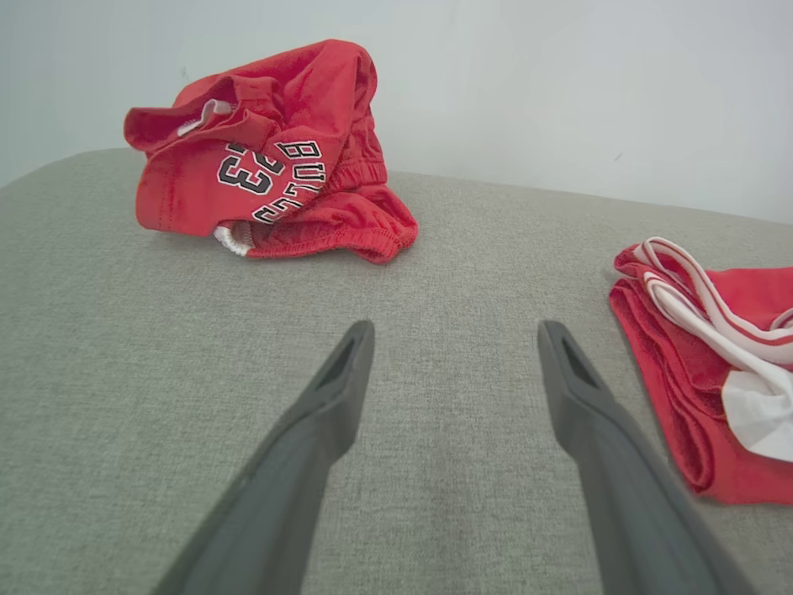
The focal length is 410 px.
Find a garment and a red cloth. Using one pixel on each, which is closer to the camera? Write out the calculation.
Garment: pixel (263, 174), depth ≈ 22.9 cm
Red cloth: pixel (726, 473), depth ≈ 16.5 cm
Comparison: 16.5 < 22.9
Closer: red cloth
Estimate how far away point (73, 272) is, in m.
0.219
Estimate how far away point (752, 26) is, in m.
0.485
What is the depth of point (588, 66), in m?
0.506
